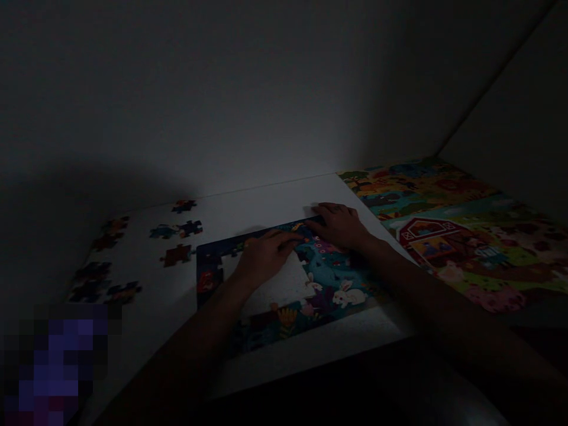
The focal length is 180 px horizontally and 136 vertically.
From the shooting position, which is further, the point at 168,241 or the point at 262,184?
the point at 262,184

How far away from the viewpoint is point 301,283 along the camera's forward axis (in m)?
0.299

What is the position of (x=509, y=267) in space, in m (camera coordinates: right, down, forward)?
(0.370, 0.120, 0.272)

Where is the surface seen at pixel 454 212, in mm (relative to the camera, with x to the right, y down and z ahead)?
(364, -1, 364)

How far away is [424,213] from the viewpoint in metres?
0.369

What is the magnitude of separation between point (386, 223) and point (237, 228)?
0.311 meters

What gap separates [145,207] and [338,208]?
18.68 inches

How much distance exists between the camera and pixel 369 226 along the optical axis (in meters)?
0.362

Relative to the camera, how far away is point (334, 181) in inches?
18.81

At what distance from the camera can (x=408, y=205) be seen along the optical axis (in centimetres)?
39.2

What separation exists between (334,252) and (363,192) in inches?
8.72

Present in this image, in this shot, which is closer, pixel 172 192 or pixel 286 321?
pixel 286 321

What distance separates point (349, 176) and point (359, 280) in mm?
348

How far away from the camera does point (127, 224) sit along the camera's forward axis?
45.9cm

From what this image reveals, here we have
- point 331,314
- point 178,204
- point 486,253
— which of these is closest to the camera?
point 331,314

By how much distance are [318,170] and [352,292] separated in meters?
0.389

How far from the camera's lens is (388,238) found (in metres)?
0.335

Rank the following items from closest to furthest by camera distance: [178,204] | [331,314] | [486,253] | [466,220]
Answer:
[331,314] → [486,253] → [466,220] → [178,204]

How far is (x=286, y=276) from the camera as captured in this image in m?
0.312

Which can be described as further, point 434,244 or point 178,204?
point 178,204

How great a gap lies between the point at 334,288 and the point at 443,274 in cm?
18.0

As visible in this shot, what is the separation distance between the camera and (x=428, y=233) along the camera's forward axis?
335 millimetres

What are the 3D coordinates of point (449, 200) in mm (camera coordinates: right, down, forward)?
(379, -39, 390)
